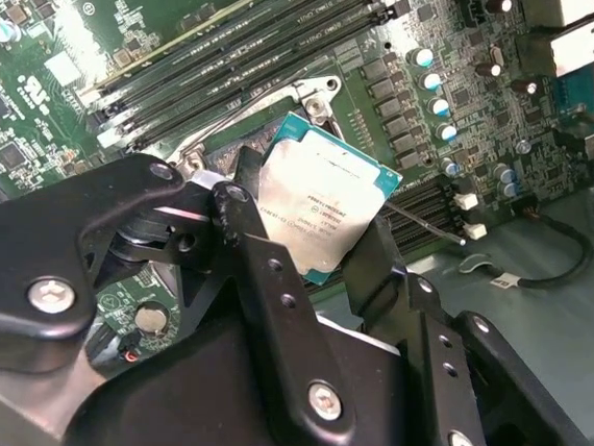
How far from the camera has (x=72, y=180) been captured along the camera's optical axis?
0.280 ft

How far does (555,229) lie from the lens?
22.5cm

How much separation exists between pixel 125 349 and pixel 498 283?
223 millimetres

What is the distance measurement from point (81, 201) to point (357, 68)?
16.5 centimetres

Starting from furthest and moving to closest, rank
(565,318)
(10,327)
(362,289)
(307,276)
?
(565,318), (307,276), (362,289), (10,327)

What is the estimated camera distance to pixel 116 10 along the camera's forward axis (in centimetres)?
19.0

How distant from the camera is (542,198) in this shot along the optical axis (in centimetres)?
24.9

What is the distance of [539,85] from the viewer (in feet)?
0.72

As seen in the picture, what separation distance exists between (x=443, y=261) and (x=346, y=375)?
0.631ft

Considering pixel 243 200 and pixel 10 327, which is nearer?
pixel 10 327

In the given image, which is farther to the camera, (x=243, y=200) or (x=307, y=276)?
(x=307, y=276)

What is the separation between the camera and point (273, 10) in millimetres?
193

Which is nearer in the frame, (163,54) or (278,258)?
(278,258)

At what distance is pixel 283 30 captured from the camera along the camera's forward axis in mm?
197

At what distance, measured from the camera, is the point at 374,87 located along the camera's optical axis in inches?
8.11

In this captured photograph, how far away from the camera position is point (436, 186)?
235mm

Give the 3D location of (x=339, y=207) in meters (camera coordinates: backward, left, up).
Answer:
(-0.146, -0.015, 0.005)

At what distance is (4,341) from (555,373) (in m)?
0.19

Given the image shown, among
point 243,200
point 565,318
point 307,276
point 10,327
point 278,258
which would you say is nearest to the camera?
point 10,327

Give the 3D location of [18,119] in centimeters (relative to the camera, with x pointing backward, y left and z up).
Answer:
(-20.8, 14.5, 5.4)

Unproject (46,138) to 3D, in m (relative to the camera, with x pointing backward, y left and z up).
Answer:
(-0.213, 0.133, 0.045)

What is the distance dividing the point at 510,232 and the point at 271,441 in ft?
0.74

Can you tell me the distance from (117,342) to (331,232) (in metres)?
0.22
